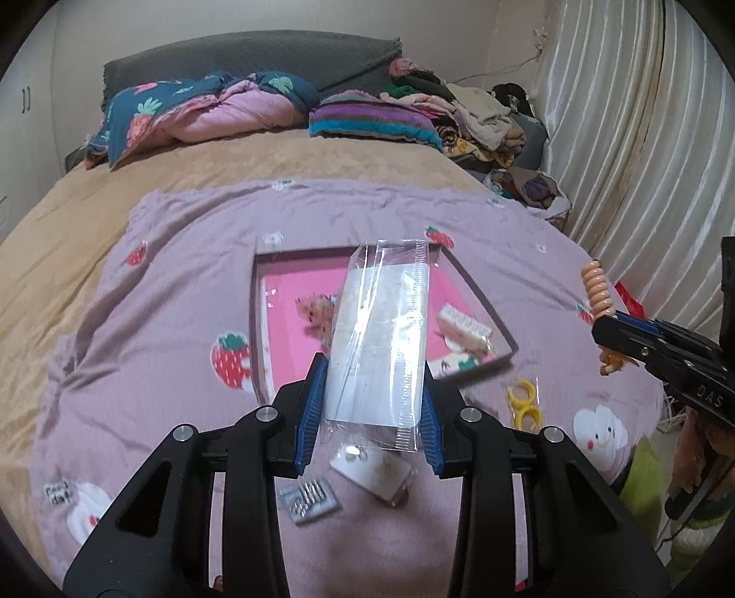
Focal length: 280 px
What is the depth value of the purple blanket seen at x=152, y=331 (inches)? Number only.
11.0

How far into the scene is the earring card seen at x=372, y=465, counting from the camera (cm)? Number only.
21.7

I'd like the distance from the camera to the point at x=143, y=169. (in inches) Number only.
28.1

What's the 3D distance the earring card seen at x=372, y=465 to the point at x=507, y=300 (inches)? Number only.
13.3

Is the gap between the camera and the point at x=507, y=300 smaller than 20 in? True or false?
true

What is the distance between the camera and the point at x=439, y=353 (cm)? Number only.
33.8

